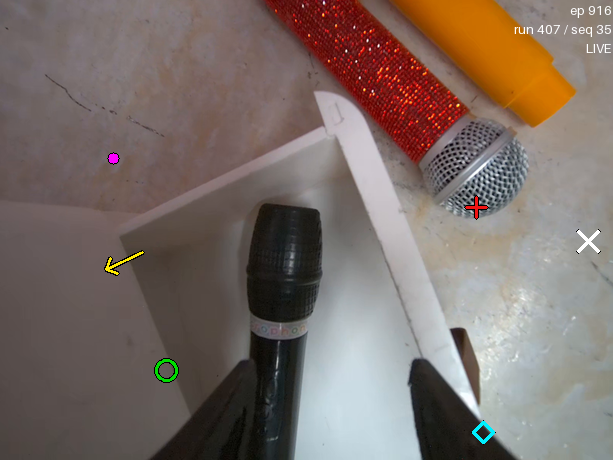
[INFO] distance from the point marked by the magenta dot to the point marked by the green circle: 0.197 metres
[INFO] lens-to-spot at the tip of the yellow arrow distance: 0.122 metres
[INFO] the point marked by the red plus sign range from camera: 0.126 metres
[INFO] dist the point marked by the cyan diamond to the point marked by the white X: 0.155 metres
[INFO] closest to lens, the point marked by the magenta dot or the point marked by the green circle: the point marked by the green circle
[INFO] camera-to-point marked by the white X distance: 0.139 metres
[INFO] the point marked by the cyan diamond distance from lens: 0.059 metres
